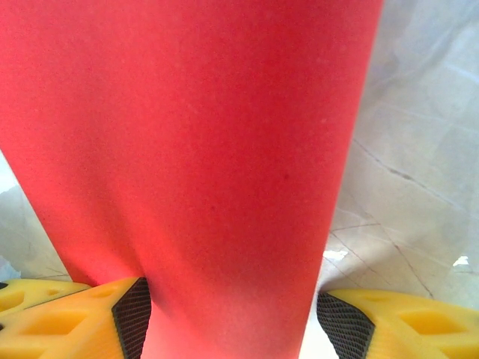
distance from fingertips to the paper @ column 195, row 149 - 2 inches.
